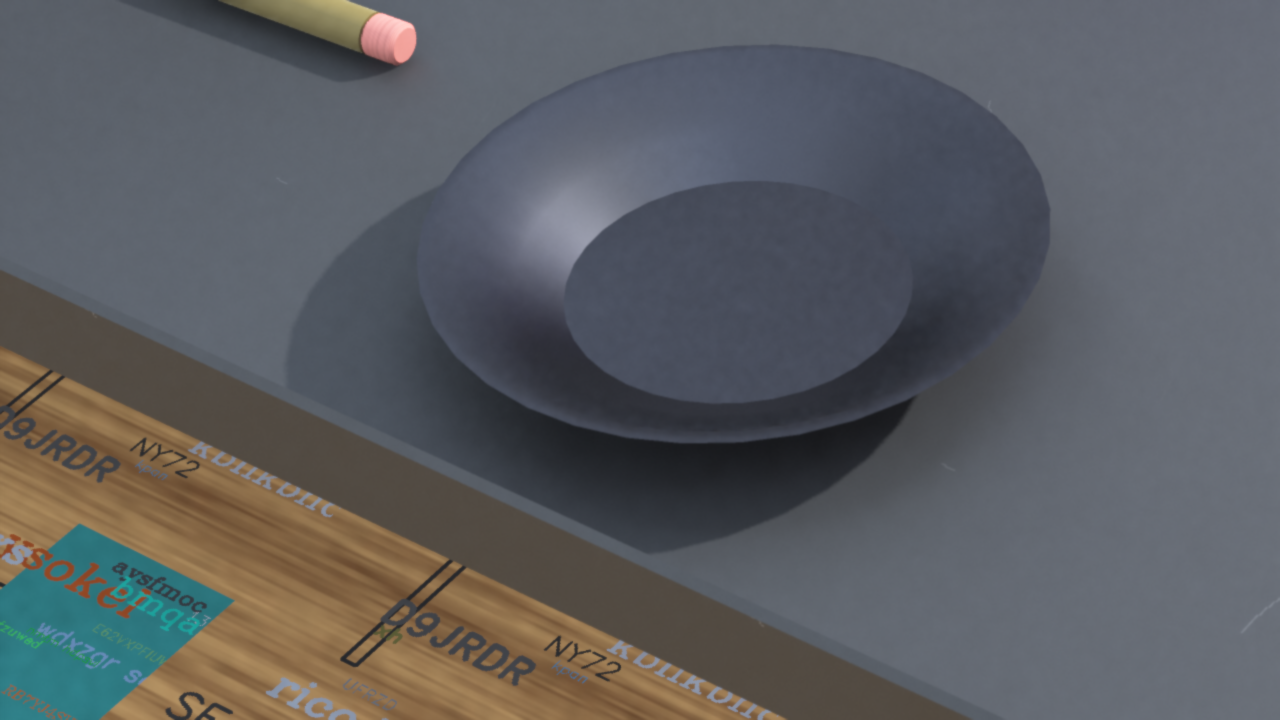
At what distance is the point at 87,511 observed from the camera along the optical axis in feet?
6.542

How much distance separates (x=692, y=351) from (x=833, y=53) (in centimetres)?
9.3

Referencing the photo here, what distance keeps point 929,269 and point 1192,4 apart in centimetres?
12.1

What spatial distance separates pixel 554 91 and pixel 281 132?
6.5cm

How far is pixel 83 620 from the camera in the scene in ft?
6.367

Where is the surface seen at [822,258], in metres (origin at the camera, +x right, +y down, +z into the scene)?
(0.041, -0.023, 1.029)

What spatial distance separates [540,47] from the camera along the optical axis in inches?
43.57

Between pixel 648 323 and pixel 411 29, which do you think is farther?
pixel 411 29

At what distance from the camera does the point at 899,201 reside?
1.037 meters

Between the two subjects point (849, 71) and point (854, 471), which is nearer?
point (854, 471)

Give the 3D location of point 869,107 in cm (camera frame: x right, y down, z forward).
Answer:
(5.2, -5.8, 105.2)

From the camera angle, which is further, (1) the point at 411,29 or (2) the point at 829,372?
(1) the point at 411,29

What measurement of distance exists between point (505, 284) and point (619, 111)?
0.061 meters

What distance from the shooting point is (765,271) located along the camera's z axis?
102.7 centimetres

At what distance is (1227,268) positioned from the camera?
1020mm

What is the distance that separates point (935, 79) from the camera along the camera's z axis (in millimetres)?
1050

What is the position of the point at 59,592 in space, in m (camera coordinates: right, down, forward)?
(-0.247, 0.099, 1.956)

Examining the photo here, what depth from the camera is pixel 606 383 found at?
998 mm

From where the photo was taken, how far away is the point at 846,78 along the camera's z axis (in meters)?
1.057

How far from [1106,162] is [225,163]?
0.207 m

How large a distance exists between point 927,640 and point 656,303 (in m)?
0.123
